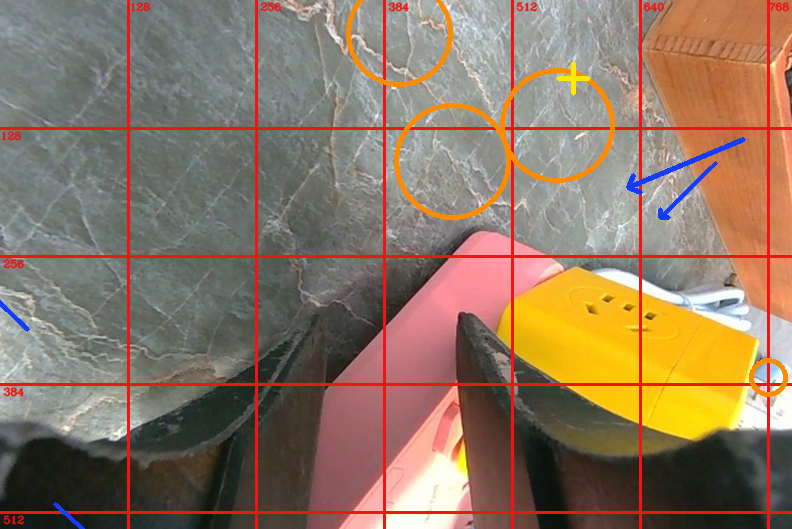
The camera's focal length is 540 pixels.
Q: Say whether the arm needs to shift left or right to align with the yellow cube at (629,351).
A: right
